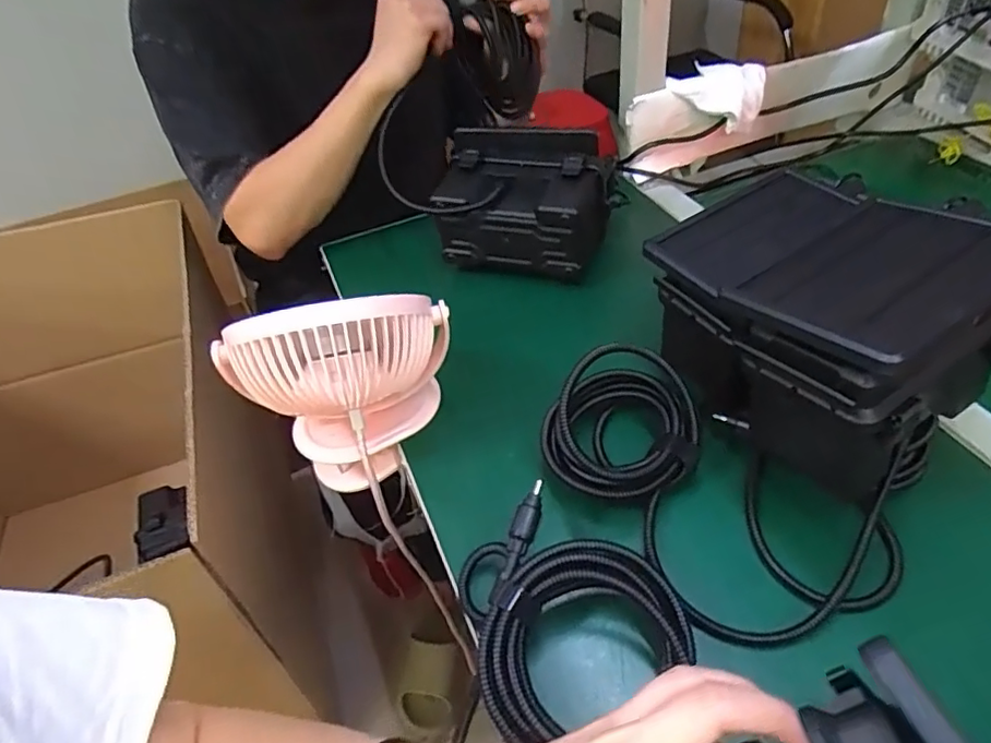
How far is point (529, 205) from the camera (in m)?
0.61
